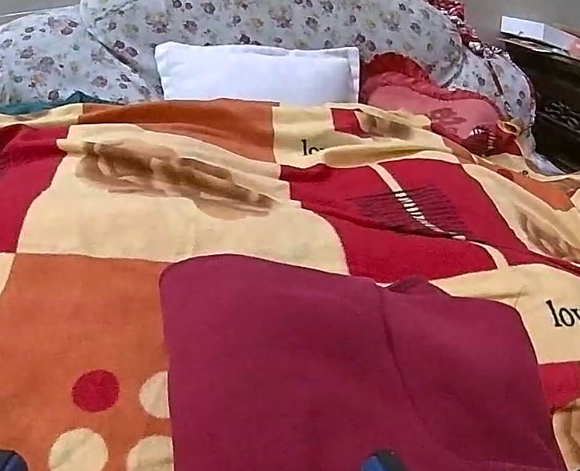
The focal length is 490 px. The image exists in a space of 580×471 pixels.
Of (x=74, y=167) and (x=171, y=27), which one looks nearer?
(x=74, y=167)

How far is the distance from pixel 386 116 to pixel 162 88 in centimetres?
47.5

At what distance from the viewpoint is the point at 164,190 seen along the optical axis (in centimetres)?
44.4

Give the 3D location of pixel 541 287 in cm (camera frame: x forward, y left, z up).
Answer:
(37.5, -21.4, -3.4)

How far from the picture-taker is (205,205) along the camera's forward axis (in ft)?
1.324

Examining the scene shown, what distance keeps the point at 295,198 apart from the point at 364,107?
0.275 metres

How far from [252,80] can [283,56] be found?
0.101 m

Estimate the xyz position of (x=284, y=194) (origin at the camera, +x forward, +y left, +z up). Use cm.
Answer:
(51.9, 0.6, 4.4)

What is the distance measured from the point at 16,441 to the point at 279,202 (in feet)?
1.072

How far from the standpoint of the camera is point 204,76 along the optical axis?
0.902m

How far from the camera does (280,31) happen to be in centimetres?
99.8

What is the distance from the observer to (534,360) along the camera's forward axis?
234 millimetres

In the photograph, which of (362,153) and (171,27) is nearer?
(362,153)

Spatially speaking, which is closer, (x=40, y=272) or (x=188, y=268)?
(x=188, y=268)

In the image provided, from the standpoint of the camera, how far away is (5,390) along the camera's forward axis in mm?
234

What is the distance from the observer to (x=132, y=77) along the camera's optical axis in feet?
3.059

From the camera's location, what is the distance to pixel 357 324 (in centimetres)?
23.1

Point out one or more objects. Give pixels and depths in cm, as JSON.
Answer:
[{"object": "dark red garment", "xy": [319, 423], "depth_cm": 18.2}, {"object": "white pillow", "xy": [255, 72], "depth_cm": 91.5}]
